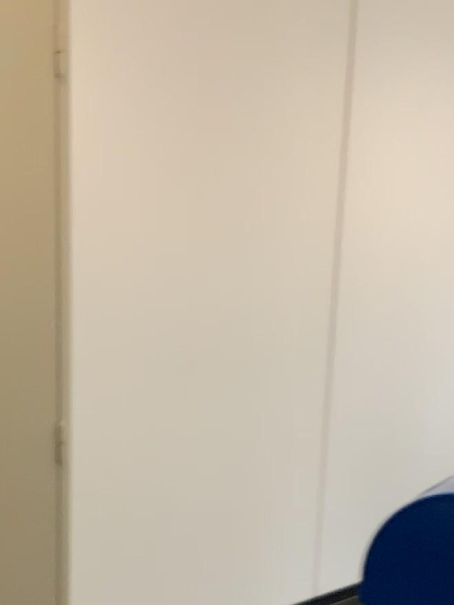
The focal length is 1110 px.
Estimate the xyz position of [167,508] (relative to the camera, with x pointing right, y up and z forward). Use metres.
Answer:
(-0.18, -0.61, 3.27)

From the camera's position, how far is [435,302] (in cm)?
398

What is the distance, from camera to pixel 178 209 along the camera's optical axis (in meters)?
3.17

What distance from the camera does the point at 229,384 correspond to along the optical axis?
3.41m

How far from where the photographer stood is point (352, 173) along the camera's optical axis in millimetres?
3631

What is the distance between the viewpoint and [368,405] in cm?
385

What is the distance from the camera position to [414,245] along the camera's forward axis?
386 centimetres

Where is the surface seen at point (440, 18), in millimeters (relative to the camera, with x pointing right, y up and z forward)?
(717, 945, 3810)

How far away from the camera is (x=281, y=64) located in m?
3.35

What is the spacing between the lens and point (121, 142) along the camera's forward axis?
2937 mm

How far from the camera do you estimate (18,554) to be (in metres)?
2.37

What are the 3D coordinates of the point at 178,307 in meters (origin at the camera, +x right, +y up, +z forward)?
(-0.14, -0.02, 3.22)
